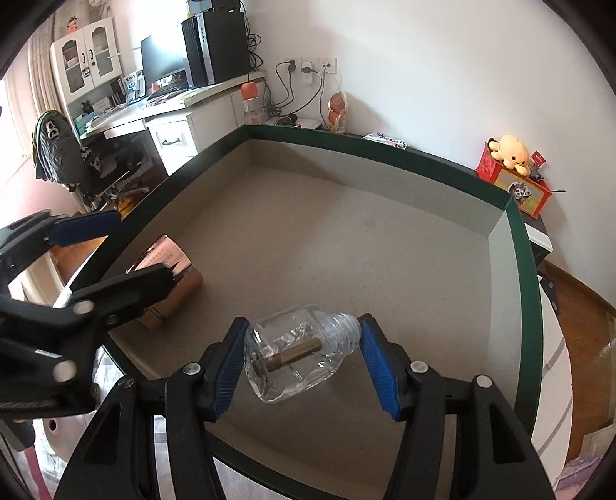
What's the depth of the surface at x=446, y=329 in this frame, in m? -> 0.137 m
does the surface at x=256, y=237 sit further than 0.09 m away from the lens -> yes
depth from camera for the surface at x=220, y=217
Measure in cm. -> 20.9 cm
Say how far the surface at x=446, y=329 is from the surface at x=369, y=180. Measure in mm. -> 150 mm
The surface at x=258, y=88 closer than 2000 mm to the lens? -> yes
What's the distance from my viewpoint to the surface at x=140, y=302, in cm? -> 8.2 cm
